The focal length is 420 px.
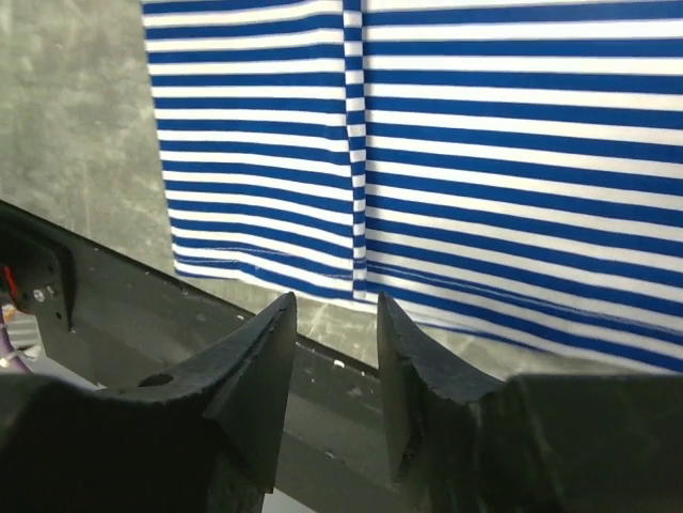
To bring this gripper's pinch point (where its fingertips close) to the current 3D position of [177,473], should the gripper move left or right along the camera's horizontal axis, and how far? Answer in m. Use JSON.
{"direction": "left", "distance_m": 0.019}

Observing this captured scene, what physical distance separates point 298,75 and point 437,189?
0.074 meters

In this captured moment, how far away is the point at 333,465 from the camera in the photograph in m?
0.240

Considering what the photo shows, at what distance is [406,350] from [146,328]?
9.34 inches

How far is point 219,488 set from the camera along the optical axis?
0.234 feet

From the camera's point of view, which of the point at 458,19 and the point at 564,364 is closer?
the point at 458,19

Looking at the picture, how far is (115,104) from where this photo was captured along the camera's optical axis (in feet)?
0.744

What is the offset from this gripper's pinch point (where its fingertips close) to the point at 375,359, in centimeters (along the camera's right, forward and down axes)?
(1.8, 5.6, 3.3)

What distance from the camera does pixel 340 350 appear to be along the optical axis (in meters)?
0.213

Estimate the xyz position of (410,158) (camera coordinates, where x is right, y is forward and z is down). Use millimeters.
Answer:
(24, 164, -37)

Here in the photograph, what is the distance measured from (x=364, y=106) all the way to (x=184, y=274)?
14.8 cm

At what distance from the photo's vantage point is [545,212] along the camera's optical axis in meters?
0.149

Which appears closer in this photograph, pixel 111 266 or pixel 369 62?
pixel 369 62

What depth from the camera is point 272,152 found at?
0.190m

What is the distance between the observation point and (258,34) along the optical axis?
0.569ft

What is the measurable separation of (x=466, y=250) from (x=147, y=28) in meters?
0.179

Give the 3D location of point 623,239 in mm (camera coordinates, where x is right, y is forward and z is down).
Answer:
(93, 141, -5)

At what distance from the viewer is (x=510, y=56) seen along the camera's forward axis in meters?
0.138

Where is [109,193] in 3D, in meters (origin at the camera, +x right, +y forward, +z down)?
(-0.147, 0.254, -0.037)

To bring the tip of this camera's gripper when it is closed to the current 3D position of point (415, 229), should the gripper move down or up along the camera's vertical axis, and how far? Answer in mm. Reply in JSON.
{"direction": "up", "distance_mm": 29}

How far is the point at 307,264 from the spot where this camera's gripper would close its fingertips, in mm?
58

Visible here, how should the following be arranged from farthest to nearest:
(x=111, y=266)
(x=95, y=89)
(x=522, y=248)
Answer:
(x=111, y=266), (x=95, y=89), (x=522, y=248)

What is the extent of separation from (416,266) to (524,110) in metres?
0.072

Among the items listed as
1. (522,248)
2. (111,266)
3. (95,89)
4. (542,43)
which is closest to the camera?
(542,43)

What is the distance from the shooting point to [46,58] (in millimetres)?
239

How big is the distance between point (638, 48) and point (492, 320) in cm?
10.4

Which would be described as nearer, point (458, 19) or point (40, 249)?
point (458, 19)
